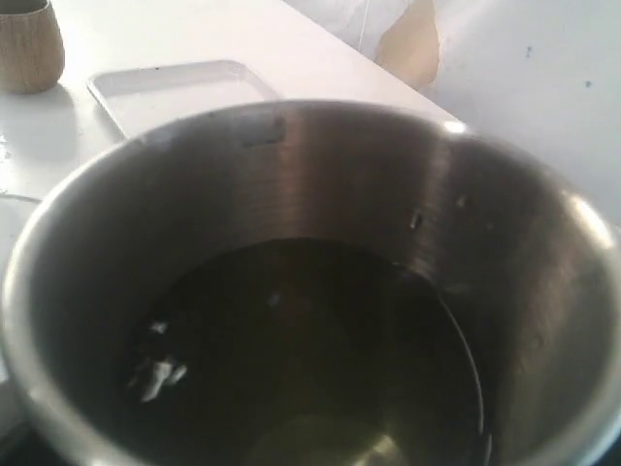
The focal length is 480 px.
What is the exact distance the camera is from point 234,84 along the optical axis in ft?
1.887

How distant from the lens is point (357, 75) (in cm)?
67.0

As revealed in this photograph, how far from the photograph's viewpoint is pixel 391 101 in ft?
2.041

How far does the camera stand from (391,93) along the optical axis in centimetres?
64.1

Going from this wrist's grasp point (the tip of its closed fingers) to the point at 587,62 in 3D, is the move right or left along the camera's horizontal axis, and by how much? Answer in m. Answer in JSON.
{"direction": "right", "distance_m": 0.286}

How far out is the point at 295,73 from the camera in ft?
2.091

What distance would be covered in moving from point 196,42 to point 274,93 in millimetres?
167

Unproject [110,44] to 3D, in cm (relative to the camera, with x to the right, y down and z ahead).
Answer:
(-24.8, -20.9, 60.2)

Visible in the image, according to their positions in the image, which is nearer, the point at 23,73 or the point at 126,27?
the point at 23,73

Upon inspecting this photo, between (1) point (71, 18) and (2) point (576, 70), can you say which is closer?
(2) point (576, 70)

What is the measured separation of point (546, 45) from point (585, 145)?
0.118 meters

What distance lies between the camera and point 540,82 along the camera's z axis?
0.543 m

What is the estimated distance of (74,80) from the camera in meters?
0.517

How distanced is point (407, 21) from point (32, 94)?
1.606 feet

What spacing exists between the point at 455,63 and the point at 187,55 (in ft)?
1.145

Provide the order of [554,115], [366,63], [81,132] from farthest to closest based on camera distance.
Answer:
1. [366,63]
2. [554,115]
3. [81,132]

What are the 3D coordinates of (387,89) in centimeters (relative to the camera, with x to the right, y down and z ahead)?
(10.7, -16.5, 65.1)

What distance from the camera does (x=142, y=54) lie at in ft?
1.955

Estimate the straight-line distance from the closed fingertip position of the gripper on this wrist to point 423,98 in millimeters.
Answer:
585

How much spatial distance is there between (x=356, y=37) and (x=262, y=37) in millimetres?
162

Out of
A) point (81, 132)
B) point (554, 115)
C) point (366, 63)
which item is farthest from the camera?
point (366, 63)

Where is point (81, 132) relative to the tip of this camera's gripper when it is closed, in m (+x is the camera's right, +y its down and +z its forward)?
(-0.209, -0.106, 0.321)

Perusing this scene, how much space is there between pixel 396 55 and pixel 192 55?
299 millimetres

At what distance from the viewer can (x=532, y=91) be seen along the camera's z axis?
1.818 ft

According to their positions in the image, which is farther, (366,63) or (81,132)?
(366,63)

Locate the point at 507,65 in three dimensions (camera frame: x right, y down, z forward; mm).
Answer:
(235, -173, 571)
